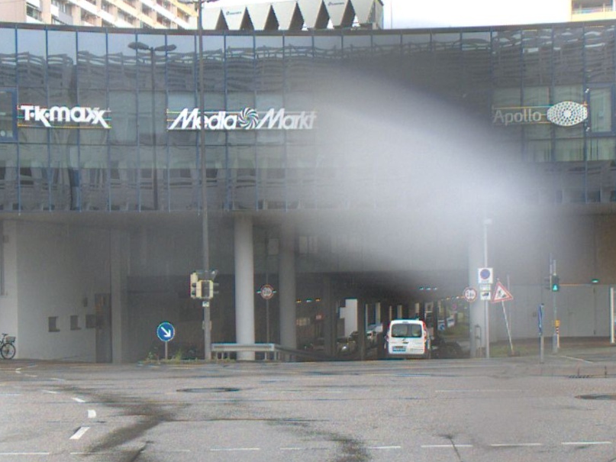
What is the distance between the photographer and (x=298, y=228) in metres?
61.2

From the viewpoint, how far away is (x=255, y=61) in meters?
50.3

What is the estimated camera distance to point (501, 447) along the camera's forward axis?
12.0 metres

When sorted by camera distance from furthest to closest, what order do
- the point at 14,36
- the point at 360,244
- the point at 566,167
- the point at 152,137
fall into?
the point at 360,244, the point at 152,137, the point at 566,167, the point at 14,36

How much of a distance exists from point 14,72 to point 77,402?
98.9 ft

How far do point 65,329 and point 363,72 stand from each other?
58.9 feet

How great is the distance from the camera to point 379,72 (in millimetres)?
51089

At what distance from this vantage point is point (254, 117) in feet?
163

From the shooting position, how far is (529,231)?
58.8m

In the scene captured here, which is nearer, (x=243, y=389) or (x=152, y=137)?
(x=243, y=389)

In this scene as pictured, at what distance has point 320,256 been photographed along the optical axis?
61.0 meters

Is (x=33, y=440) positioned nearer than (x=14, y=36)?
Yes

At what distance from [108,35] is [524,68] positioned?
16.9m

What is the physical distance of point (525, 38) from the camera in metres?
51.4

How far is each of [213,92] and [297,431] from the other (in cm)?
3735

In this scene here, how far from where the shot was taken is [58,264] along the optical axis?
55.9 m

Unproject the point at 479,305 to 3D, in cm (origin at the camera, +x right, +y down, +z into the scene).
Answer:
(733, 309, 5394)

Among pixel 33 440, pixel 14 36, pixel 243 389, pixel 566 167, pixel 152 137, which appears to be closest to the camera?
pixel 33 440

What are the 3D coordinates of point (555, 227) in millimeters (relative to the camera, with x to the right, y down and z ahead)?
(11342, -120, 58518)

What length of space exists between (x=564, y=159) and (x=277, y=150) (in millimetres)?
11544

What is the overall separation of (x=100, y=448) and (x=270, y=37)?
39511 mm

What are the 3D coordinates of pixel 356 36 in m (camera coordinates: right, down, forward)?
(1.92, -7.52, 50.91)
